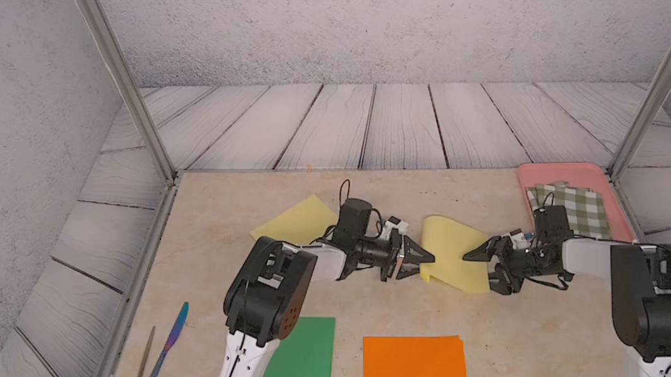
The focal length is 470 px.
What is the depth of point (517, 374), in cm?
89.3
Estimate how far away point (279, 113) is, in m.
1.139
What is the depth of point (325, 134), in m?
1.187
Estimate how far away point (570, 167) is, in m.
1.246
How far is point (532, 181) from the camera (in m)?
1.199
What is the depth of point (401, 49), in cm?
101.7
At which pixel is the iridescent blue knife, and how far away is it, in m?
(176, 330), 0.949 m
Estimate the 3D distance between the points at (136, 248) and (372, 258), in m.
0.585
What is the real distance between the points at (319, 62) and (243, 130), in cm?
27.7
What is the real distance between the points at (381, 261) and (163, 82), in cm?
63.9
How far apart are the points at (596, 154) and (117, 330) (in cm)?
122.1
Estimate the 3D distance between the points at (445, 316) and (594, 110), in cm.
62.2
